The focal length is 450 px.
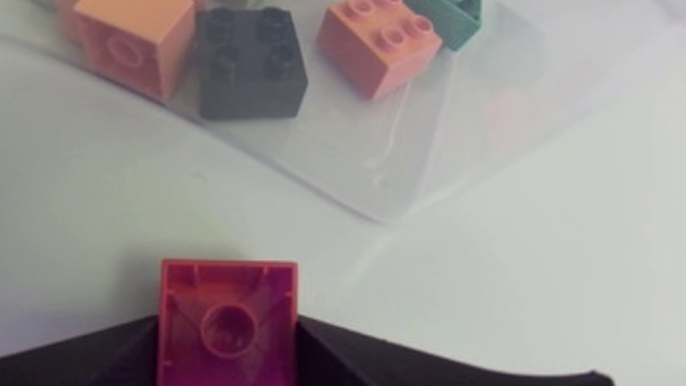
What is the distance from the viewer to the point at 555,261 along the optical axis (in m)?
0.16

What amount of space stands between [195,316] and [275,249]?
0.04m

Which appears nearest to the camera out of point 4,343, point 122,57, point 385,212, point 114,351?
point 114,351

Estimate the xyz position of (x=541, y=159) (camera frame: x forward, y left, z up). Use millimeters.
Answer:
(182, -88, 15)

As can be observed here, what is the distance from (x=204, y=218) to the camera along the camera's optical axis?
12.4 cm

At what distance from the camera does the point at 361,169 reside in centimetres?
14.5

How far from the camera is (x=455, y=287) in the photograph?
14.2 centimetres

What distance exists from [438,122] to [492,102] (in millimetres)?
36

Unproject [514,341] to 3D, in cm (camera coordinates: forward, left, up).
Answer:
(14.2, -6.2, -5.0)

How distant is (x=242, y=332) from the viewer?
3.65 inches

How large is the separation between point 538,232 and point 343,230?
8.3cm

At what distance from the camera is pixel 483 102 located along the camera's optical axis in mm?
183

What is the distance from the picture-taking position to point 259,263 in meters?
0.10

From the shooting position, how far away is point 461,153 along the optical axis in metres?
0.17

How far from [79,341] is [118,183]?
0.07m

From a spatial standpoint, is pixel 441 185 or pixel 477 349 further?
pixel 441 185

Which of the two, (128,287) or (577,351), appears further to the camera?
(577,351)

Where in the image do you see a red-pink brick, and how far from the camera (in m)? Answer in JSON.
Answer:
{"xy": [226, 328], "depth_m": 0.093}
